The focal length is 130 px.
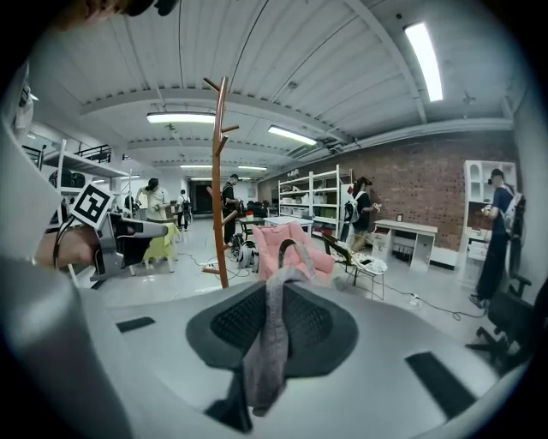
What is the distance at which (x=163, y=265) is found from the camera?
182.1 centimetres

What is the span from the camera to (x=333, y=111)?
6.092ft

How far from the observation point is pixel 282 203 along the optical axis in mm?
4816

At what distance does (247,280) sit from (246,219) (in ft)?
5.116

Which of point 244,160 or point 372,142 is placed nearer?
point 372,142

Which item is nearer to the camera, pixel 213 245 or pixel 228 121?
pixel 228 121

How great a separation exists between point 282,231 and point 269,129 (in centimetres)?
186.4

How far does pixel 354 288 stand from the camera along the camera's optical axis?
1385 mm

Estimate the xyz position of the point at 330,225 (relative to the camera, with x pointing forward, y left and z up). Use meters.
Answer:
(3.501, -1.554, -0.267)

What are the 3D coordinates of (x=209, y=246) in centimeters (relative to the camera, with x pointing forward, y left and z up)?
(285.8, 155.7, -73.4)

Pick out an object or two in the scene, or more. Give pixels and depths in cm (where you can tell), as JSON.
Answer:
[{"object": "cap", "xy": [271, 334]}, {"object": "coat rack", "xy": [217, 172], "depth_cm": 46.5}]

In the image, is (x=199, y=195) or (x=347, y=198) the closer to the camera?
(x=347, y=198)

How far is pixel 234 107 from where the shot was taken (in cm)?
180.3

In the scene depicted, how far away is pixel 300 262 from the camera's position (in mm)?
1316

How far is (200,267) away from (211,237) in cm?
181.8

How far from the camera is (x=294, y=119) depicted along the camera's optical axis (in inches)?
79.24

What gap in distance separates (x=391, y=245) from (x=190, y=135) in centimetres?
506.2

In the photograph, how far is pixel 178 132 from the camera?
90.45 inches
